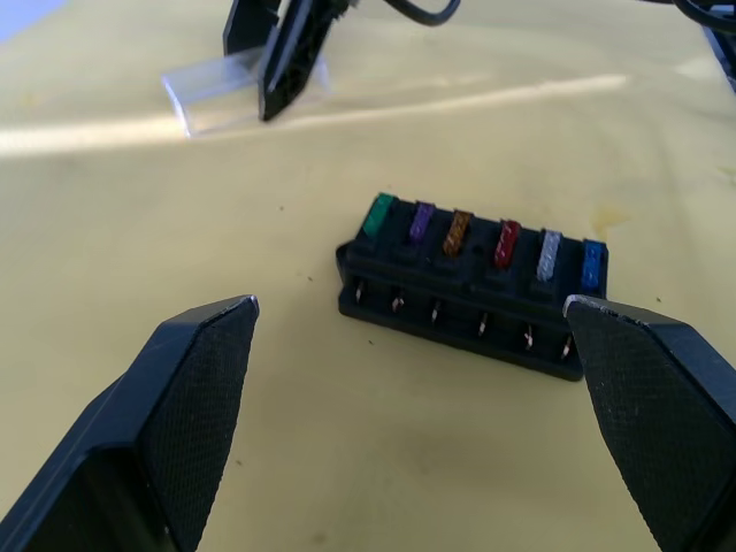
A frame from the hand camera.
**Question:** What depth does the camera see the point at <648, 330> at (centimetres)?
**Answer:** 7.3

**Question:** Let me know the depth of the point at <596, 245>. Answer in centimetres.
**Answer:** 16.1

**Question:** Can you tell if the point at <637, 178> is more than 30 centimeters away from the camera? (Y/N)
**Answer:** N

**Question:** In this picture, how far from the camera is the point at <559, 380> (centimetres)?
**Answer:** 16.5

**Question:** Of the point at <230, 373> and the point at <424, 219>, which sits deeper in the scene?
**Answer:** point at <424, 219>

**Question:** the depth at the point at <209, 322> (centimetres)?
**Answer:** 7.8

